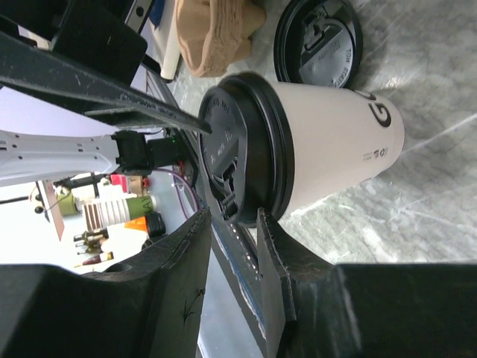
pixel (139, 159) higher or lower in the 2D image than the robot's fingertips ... higher
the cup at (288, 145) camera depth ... 142 millimetres
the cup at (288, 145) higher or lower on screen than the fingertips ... higher
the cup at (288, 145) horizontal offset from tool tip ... right by 27 millimetres
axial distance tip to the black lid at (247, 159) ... 16 millimetres
